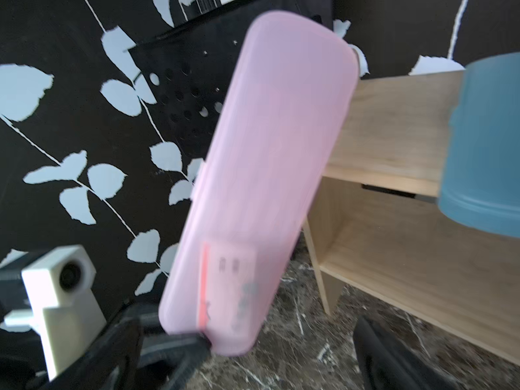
<question>What would it take, sideways and vertically, for the arm to point at the light blue case at column 502, row 178?</question>
<answer>Right: 162 millimetres, up: 39 millimetres</answer>
<question>I need to know whether the pink case at column 297, row 70 is less than 90 millimetres from the hand's fingertips.</question>
<answer>No</answer>
<question>What is the depth gap between the gripper fingertips and the light blue case at column 502, row 178, along the approach direction only?</question>
<answer>Approx. 70 millimetres</answer>
